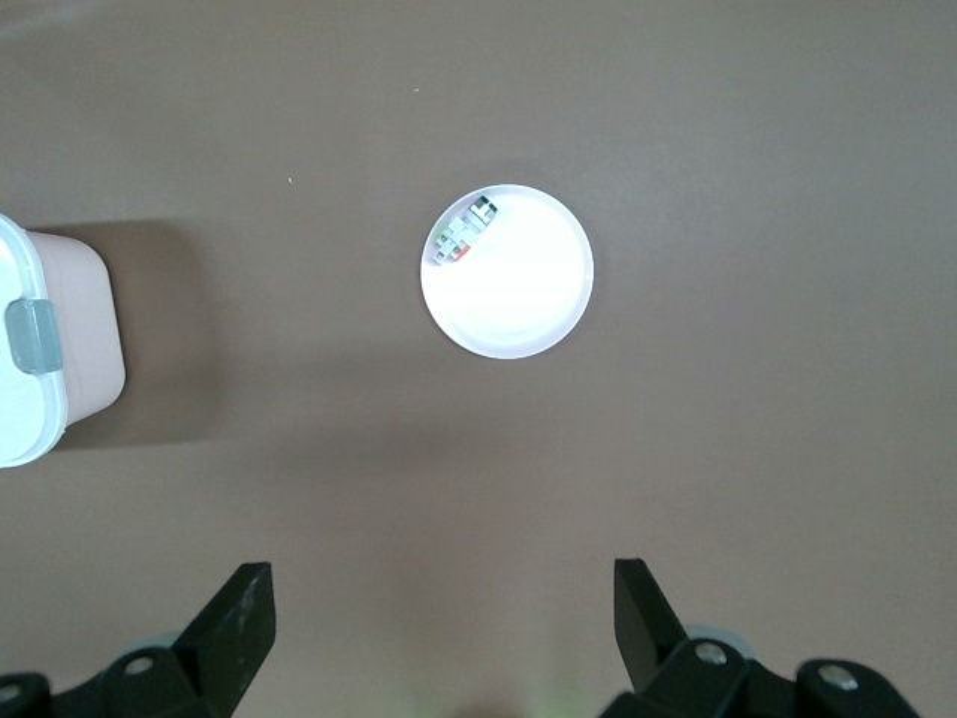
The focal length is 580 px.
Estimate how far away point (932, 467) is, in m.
0.65
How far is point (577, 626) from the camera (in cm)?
69.9
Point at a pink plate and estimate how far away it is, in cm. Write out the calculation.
Position in the image: (516, 299)
Edges: (445, 333), (569, 209)
Span in pixels = √((569 − 445)² + (333 − 209)²) = 175 px
Actual span ≈ 18.6 cm
Depth = focal length × actual span / span in pixels = 580 × 18.6 / 175 = 61.6 cm
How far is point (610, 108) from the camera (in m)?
0.60
